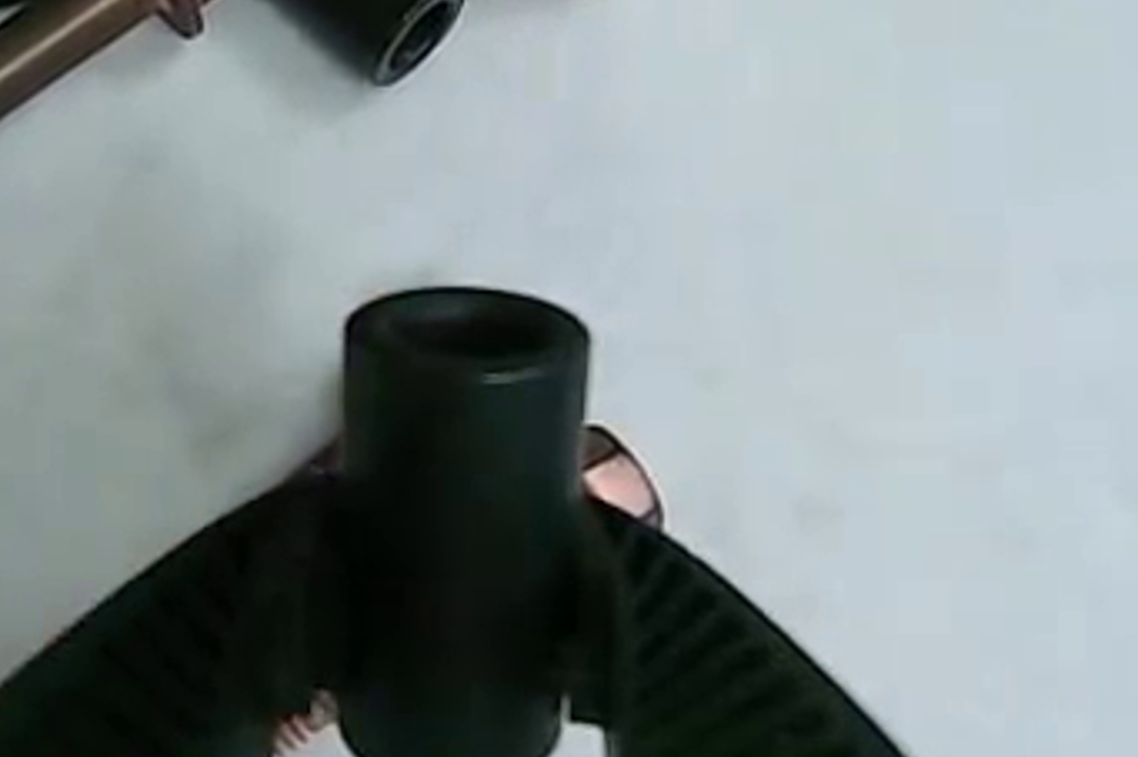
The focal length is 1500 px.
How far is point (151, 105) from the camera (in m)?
0.197
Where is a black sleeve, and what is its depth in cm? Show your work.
Pixel: (462, 531)
Edge pixels: (357, 537), (584, 540)
Span in the image = √((584 − 357)² + (540 − 537)²) = 227 px
Physical span ≈ 2.0 cm
Distance from the camera = focal length × physical span ÷ span in the image = 1500 × 2.0 ÷ 227 = 13.2 cm
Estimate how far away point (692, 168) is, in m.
0.204
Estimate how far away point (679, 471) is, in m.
0.190
